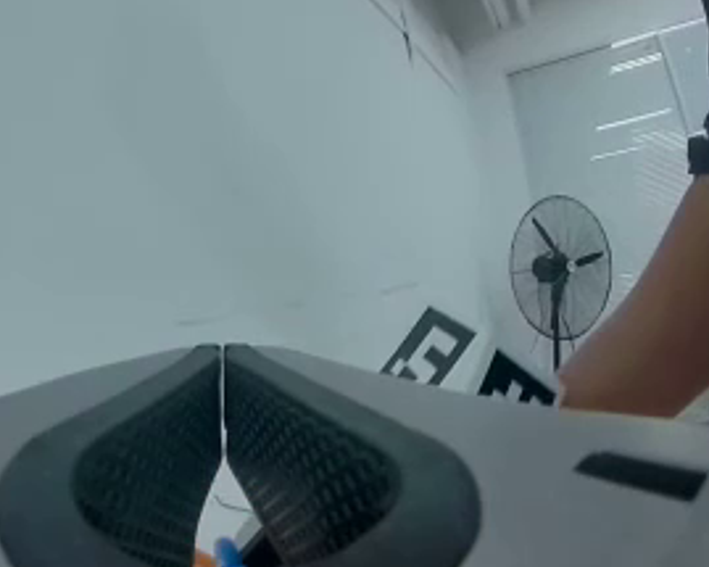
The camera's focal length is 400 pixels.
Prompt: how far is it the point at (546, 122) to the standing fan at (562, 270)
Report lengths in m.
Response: 1.03 m

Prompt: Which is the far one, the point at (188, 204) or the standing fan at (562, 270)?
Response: the standing fan at (562, 270)

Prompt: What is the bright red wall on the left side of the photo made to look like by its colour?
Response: The wall is whitish, not red.

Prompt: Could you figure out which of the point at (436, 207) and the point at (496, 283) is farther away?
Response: the point at (496, 283)

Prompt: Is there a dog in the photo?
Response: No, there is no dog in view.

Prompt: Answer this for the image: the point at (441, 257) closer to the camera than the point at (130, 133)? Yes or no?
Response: no

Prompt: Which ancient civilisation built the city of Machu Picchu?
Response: The Inca built Machu Picchu in the 15th century.

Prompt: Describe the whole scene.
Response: A pair of dark, textured gripper fingers fills the lower part of the view in a pale, white-walled room. Behind them are black-and-white square markers, a person's arm reaching in from the right, and a fan on a stand near a large glass panel.

